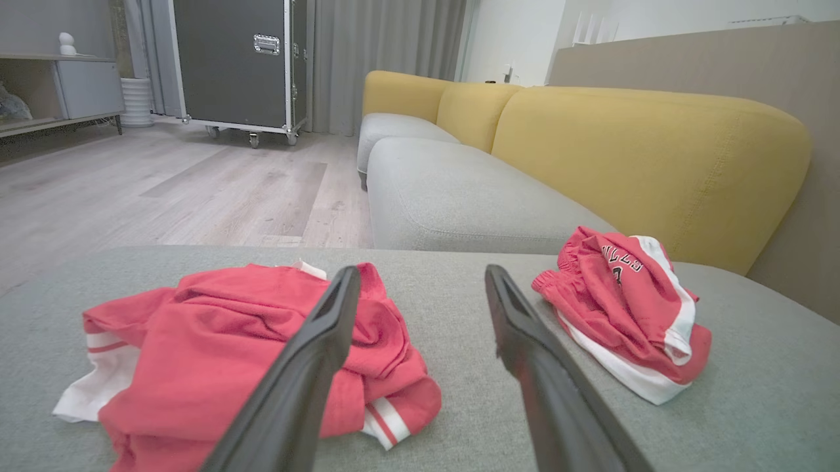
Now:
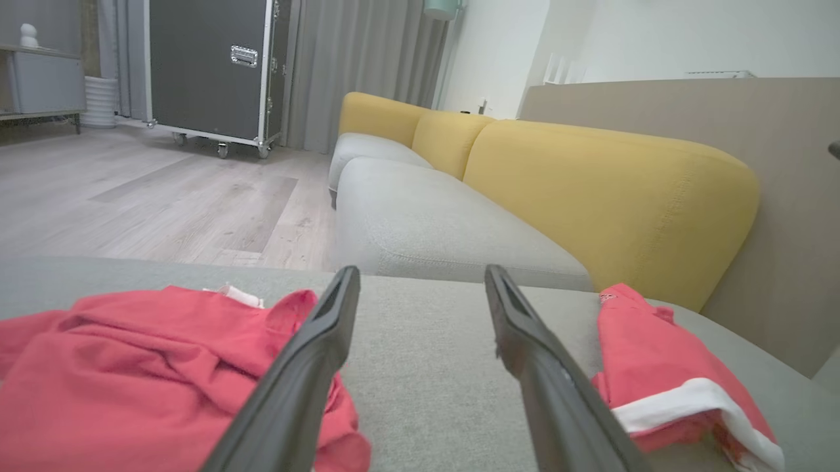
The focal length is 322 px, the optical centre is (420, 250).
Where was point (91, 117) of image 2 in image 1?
[130, 117]
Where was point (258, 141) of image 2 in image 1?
[287, 129]
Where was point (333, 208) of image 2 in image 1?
[364, 190]
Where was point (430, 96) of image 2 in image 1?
[453, 68]
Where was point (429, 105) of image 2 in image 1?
[452, 77]
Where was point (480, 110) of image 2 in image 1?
[506, 78]
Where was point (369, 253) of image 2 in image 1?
[407, 230]
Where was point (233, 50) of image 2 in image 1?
[256, 39]
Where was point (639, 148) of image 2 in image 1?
[680, 107]
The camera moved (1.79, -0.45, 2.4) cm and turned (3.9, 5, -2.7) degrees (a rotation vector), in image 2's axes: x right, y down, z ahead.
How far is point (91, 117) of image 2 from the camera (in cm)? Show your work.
Match in image 1: (130, 117)
Lens distortion: too large to triangulate
Depth ≈ 213.3 cm
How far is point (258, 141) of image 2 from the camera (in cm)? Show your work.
Match in image 1: (287, 129)
Lens distortion: small
Corrected for the turn = (287, 129) rotated by (-3.9, -5, 2.7) degrees = (262, 142)
Disparity in x = 262 − 258 = 4 px, too small to triangulate
Depth ≈ 220.2 cm
